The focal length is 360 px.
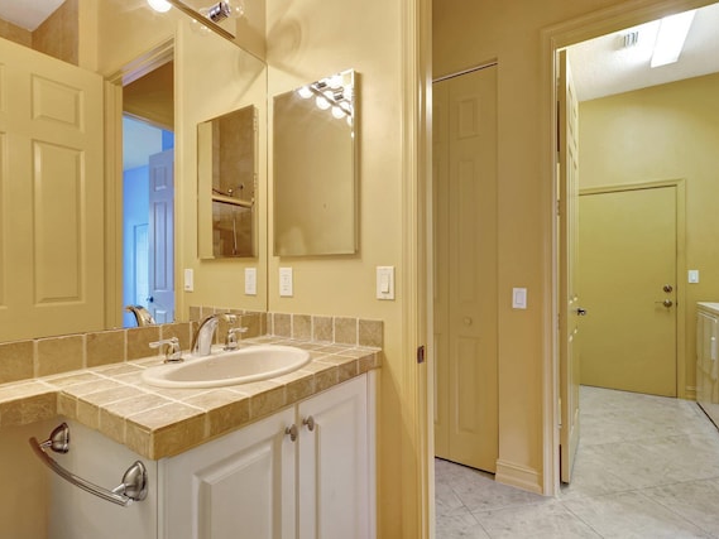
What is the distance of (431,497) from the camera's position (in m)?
1.32

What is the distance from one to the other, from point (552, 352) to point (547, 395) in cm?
22

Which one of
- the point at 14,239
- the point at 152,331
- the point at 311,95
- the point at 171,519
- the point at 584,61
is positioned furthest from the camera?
the point at 584,61

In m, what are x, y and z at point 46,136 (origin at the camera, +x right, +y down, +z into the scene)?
(-0.87, -0.37, 1.01)

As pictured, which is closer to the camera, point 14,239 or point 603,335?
point 14,239

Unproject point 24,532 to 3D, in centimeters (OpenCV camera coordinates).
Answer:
(-87, 69, 95)

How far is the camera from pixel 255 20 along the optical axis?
163 centimetres

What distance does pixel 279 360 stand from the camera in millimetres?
1310

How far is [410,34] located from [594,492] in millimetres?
2388

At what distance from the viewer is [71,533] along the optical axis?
0.91 meters

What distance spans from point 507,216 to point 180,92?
167 centimetres

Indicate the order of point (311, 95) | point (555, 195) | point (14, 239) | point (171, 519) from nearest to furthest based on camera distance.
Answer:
point (171, 519) < point (14, 239) < point (311, 95) < point (555, 195)

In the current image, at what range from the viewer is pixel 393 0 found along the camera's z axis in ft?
4.26

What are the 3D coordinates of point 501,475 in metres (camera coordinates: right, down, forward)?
(0.79, 1.16, 2.04)

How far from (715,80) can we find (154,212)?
465 cm

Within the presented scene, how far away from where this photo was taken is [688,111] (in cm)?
335

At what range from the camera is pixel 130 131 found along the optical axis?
4.03ft

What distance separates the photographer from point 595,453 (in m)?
2.39

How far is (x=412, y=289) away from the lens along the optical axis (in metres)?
1.25

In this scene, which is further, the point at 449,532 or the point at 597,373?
the point at 597,373

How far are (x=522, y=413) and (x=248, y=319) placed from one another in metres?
1.53

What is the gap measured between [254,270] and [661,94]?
4176 millimetres

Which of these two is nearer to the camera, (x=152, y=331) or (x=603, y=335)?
(x=152, y=331)
